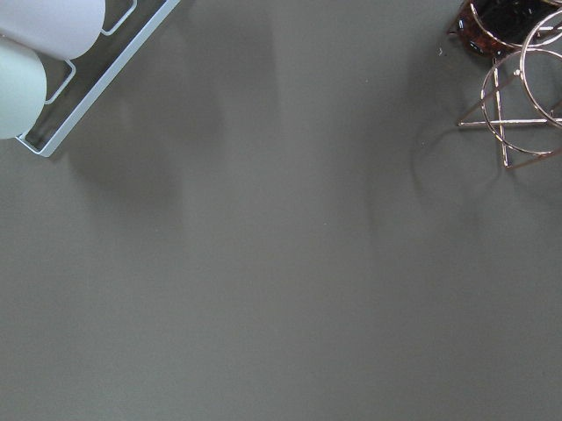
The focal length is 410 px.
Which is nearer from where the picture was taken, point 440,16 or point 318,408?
point 318,408

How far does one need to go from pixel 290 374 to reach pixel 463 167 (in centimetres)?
24.8

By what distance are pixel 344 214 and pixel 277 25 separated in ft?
0.639

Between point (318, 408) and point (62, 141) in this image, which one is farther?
point (62, 141)

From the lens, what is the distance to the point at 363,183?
38.2 centimetres

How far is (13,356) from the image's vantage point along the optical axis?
380 mm

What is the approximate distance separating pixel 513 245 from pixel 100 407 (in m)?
0.406

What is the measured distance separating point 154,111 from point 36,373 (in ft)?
0.883

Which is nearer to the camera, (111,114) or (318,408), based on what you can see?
(318,408)

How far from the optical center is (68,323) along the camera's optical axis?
15.00 inches

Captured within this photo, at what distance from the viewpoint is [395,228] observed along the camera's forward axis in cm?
37.7

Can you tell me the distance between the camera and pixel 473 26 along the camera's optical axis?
1.155 feet

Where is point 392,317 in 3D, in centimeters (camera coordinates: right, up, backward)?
(10.1, -9.5, -37.1)

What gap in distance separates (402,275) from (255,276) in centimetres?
13.5

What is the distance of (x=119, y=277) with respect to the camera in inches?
15.07

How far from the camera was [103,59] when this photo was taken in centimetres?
39.9

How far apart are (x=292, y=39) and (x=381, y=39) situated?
8.5 cm

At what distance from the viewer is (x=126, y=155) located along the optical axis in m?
0.392

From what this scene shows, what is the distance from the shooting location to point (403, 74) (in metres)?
0.389

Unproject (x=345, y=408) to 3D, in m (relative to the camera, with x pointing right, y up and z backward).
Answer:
(0.057, -0.175, -0.365)

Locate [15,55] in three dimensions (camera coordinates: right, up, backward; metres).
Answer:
(-0.188, 0.111, -0.287)
